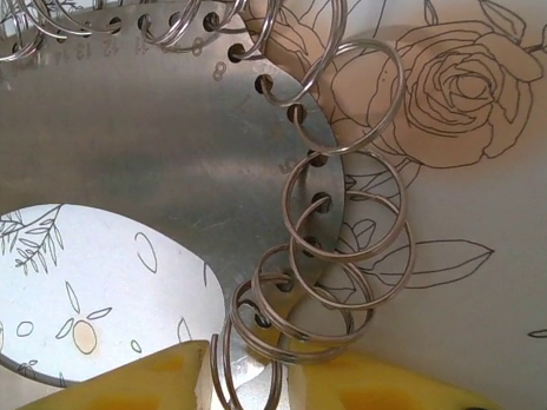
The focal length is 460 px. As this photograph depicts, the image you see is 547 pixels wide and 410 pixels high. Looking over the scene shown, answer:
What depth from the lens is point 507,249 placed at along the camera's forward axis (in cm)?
8.0

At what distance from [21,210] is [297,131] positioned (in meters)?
0.093

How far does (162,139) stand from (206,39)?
0.026 meters

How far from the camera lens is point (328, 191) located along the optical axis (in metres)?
0.091

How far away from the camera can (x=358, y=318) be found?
92 millimetres

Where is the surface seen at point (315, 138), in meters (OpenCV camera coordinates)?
(0.008, -0.013, 0.091)

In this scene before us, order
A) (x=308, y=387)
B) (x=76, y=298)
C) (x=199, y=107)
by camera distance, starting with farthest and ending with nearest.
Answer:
(x=76, y=298)
(x=199, y=107)
(x=308, y=387)

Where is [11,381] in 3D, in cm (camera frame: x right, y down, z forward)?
(-8.0, 5.4, 13.7)

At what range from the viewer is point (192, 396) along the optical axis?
0.069m

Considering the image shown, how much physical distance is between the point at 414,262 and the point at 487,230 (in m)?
0.014

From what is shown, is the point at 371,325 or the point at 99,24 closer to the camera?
the point at 371,325

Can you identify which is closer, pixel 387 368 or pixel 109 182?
pixel 387 368

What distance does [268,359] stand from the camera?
10.0 centimetres

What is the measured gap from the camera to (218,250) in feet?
0.341

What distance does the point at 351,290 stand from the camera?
92 mm

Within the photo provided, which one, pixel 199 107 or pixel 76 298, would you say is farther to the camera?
pixel 76 298

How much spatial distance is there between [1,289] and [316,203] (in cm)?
11.0

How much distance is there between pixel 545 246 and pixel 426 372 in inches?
1.20

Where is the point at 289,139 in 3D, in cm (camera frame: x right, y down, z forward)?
(0.3, -1.3, 9.3)

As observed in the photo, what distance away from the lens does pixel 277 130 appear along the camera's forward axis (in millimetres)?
94

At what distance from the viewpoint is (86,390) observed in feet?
0.230

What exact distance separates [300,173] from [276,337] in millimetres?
34

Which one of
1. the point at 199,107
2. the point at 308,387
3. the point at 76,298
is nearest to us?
the point at 308,387
